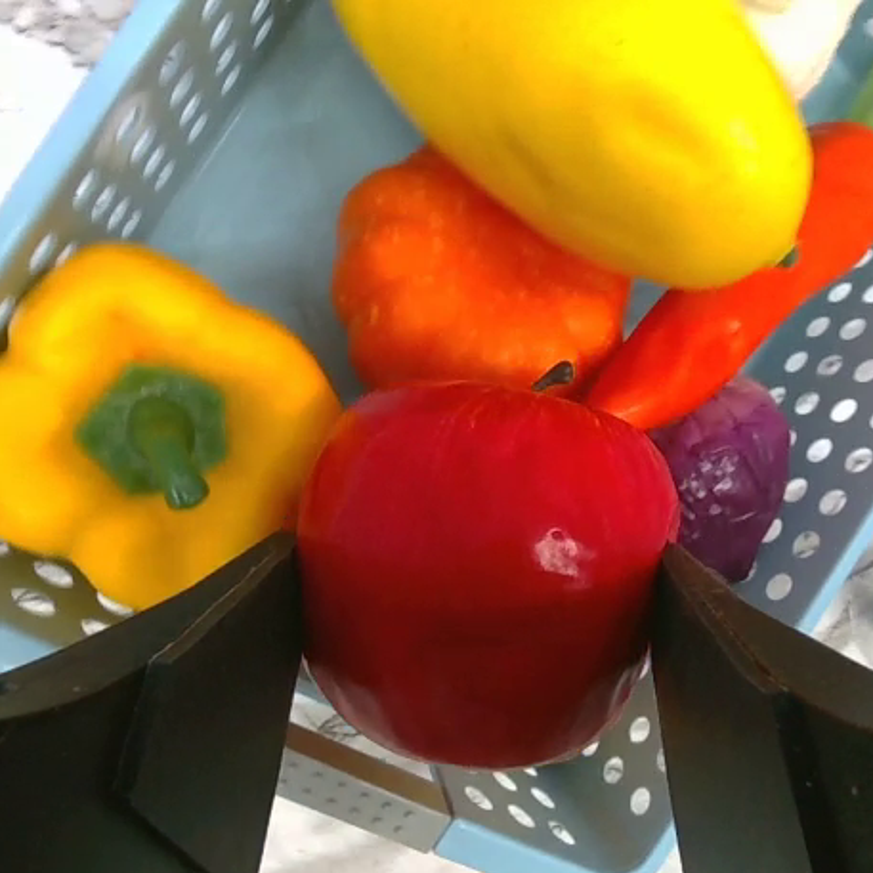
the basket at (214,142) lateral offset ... 3.0 in left
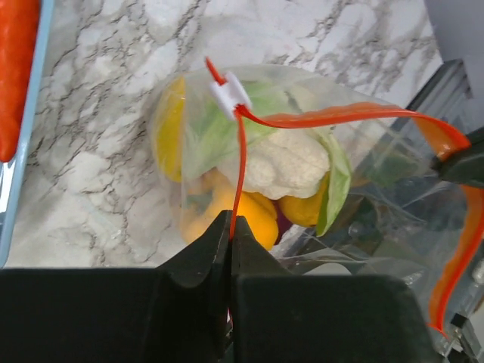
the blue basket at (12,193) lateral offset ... 5.7 in left
